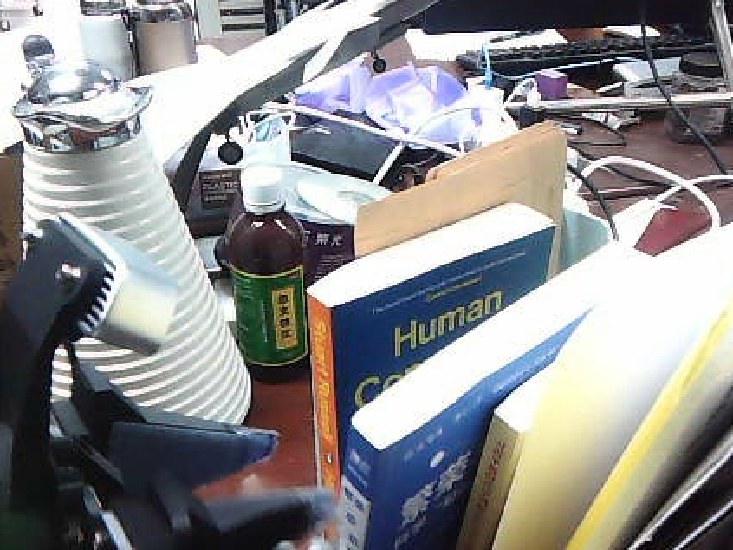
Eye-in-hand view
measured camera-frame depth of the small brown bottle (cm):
58.8
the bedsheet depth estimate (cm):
not in the image
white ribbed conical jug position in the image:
(172, 377)
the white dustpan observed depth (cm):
not in view
